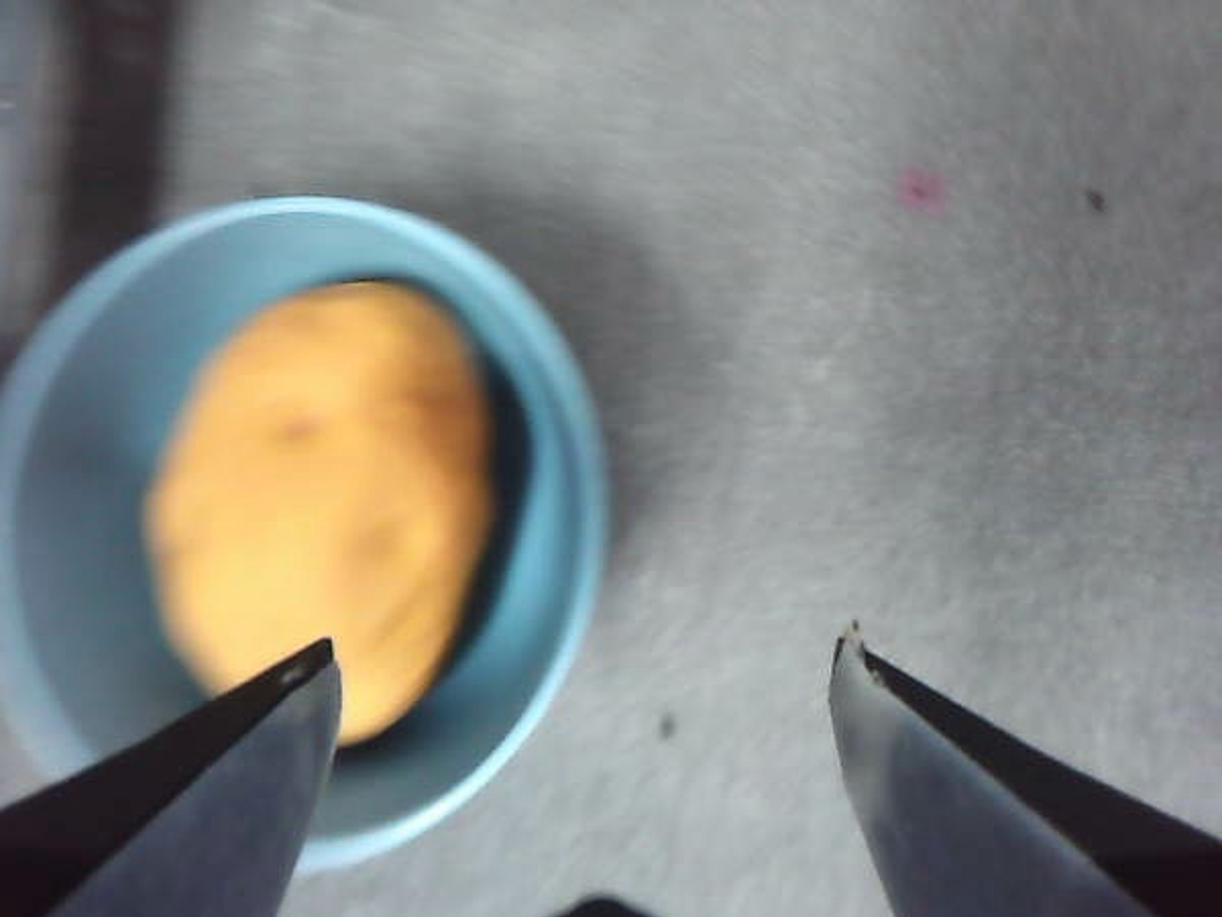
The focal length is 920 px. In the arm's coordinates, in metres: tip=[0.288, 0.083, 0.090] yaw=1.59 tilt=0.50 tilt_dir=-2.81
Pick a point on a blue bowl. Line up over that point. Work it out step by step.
Blue bowl: pixel (84, 671)
Going straight down, the gripper lands at: (641, 634)
Offset right in the image ~ -0.109 m
Offset up in the image ~ -0.007 m
Image right, in the arm's axes = (cos(yaw), sin(yaw)) = (cos(1.59), sin(1.59)) = (-0.019, 1.000)
Image up, in the arm's axes = (-sin(yaw), cos(yaw)) = (-1.000, -0.019)
Move = offset right * image right + offset up * image up = -0.109 * (-0.019, 1.000) + (-0.007) * (-1.000, -0.019) = (0.009, -0.109) m
Goal = tip + move = (0.288, 0.083) + (0.009, -0.109) = (0.297, -0.026) m
Length of the move = sqrt(0.009**2 + (-0.109)**2) = 0.109 m
Lined up to begin with (within 0.02 m)? 0.109 >= 0.02, so no
